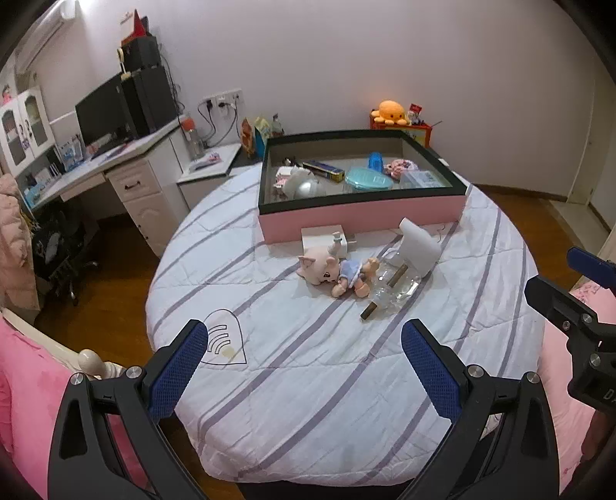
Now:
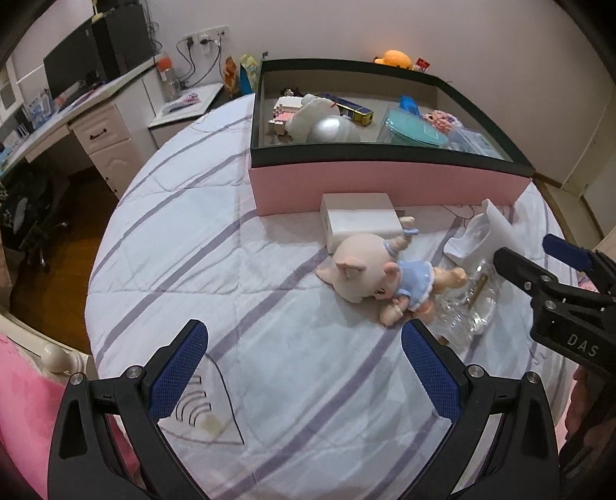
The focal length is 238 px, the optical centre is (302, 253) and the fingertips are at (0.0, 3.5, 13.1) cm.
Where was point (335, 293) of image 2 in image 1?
[306, 281]
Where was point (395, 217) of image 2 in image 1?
[343, 237]
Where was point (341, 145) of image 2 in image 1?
[311, 198]
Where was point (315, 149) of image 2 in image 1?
[292, 203]
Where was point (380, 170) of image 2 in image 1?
[336, 210]
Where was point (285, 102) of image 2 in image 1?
[283, 172]
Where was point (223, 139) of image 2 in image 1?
[244, 198]
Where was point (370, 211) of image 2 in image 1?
[328, 235]
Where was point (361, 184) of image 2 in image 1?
[323, 220]
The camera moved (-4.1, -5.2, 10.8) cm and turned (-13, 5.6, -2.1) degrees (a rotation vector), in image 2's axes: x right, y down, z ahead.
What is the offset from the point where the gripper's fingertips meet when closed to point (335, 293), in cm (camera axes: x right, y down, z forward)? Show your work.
Same point in image 1: (306, 281)
Lens distortion: small
With the camera's turn undone = (306, 281) rotated by (13, -5.6, 2.1) degrees = (283, 226)
Disparity in y = 226 - 293 = -67 px
Pixels from centre = 226 - 253 = -27 px
Depth = (focal length × move down - pixels from centre × move ahead) / disparity = (238 × (-5.2) - (-27) × 10.8) / (-67) = (-1237.6 - (-291.6)) / (-67) = -946 / (-67) = 14.1 cm
Right of the camera = (x - centre x) × depth / focal length = (335 - 302) × 14.1 / 238 = 2.0 cm
Down from the camera = (y - centre y) × depth / focal length = (293 - 253) × 14.1 / 238 = 2.4 cm
From the fingertips = (right, down, depth) - fingertips = (2.0, 2.4, 14.1) - (0.0, 3.5, 13.1) = (2.0, -1.1, 1.0) cm
Between the fingers? maybe
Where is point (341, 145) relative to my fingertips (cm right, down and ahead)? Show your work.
Same point in image 1: (311, 198)
Lens distortion: too large to triangulate
Estimated depth ≈ 13.0 cm
Right of the camera ≈ 2.3 cm
Down from the camera ≈ -6.4 cm
From the fingertips = (right, down, depth) - fingertips = (2.3, -6.4, 13.0) - (0.0, 3.5, 13.1) = (2.3, -9.9, -0.1) cm
Between the fingers? no
